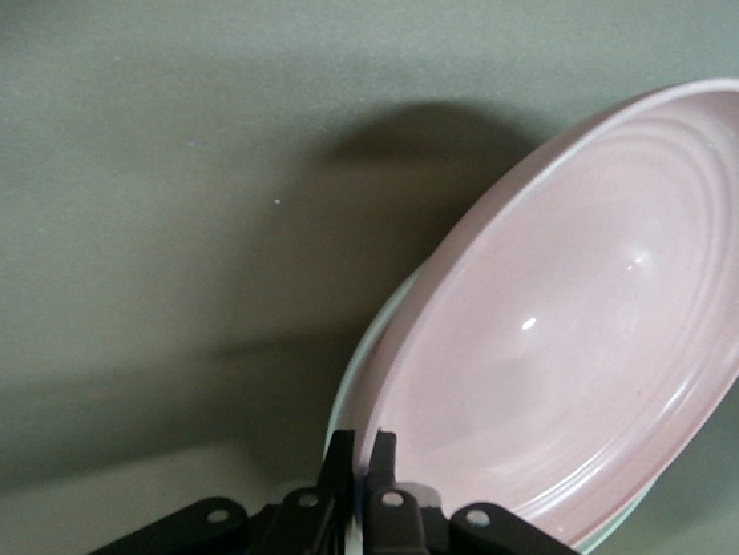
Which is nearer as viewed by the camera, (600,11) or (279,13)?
(279,13)

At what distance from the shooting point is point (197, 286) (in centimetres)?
17.0

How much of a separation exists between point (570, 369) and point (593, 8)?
5.50 inches

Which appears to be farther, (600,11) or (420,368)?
(600,11)

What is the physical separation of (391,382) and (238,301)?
72mm

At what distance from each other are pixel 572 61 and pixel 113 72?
159mm

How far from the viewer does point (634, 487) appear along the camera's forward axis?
226mm

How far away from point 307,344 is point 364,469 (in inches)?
2.61

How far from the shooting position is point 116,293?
0.161 metres

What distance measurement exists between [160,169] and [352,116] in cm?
6.2

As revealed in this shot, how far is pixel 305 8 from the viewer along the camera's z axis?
156 millimetres

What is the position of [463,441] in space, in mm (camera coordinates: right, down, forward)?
(36, 62, 194)

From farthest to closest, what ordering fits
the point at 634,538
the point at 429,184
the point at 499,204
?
the point at 634,538
the point at 429,184
the point at 499,204

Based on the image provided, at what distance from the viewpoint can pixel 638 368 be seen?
0.700 ft

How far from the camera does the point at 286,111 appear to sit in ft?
0.536

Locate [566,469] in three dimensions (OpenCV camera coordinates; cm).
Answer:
(8.8, 8.5, 22.3)

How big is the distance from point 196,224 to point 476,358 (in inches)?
4.12

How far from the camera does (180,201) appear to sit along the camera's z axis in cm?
16.0

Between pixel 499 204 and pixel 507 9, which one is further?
pixel 507 9

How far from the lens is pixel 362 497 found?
0.131 m

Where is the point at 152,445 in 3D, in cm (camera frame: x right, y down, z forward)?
(-7.5, 5.8, 18.0)

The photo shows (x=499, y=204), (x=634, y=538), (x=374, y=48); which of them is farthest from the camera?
(x=634, y=538)

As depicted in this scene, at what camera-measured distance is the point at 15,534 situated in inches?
6.78
